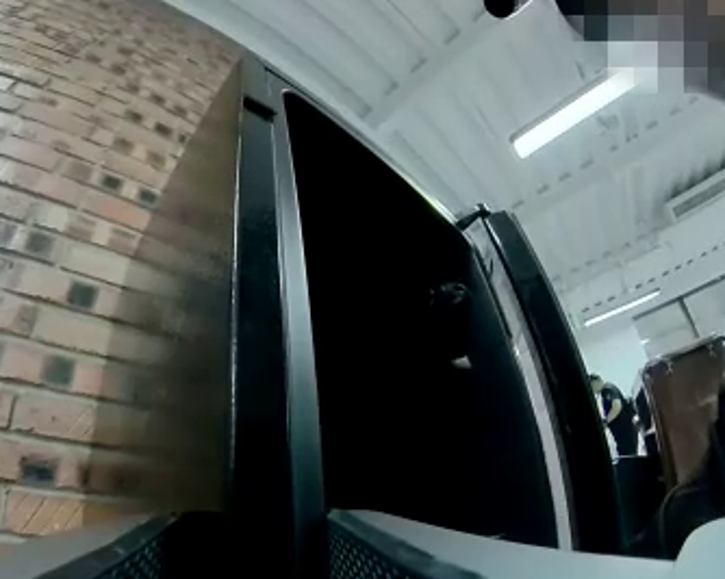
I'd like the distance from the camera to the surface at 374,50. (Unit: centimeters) Roughly 173.2 cm from the viewpoint.
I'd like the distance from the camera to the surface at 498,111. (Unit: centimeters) Roughly 215.5 cm from the viewpoint.
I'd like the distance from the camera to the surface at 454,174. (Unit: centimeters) Roughly 250.8 cm from the viewpoint.
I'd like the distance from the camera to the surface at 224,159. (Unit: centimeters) Roughly 14.9 cm from the viewpoint.
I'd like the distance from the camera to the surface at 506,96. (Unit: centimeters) Roughly 207.6 cm from the viewpoint.
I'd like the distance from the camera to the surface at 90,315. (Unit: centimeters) Roughly 33.1 cm from the viewpoint.
